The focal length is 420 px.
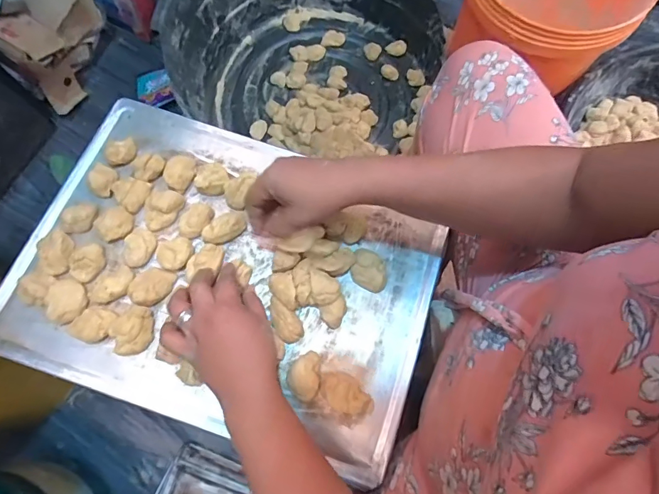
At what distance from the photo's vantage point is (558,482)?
212 millimetres

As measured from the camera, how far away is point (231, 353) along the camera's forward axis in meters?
0.39

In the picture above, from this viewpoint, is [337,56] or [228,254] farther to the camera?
[337,56]

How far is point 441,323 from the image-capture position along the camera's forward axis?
610mm

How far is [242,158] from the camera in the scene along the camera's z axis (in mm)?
535

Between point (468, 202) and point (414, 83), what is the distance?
2.227 ft

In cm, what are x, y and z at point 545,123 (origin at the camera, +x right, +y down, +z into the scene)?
(25.8, -14.9, 49.1)

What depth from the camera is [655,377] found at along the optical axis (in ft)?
0.67

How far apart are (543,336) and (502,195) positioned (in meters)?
0.15

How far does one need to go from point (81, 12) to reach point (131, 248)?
2.206 ft

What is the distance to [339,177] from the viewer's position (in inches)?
15.64

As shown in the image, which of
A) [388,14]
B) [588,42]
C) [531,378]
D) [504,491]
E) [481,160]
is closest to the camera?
[504,491]

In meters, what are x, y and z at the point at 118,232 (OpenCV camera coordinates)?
(-0.240, -0.017, 0.479)

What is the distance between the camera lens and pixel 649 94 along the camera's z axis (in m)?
0.88

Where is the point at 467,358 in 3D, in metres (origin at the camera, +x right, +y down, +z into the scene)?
(0.120, 0.096, 0.368)

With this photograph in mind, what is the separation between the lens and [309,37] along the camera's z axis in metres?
1.00

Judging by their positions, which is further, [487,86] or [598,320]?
[487,86]

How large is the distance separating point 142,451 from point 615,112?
1.14 m

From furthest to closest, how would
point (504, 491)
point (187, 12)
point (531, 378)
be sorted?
point (187, 12) > point (531, 378) > point (504, 491)

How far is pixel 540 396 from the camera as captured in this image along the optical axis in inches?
9.86

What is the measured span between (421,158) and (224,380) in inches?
10.76

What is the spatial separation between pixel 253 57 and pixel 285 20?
131 millimetres

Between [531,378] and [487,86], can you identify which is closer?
[531,378]
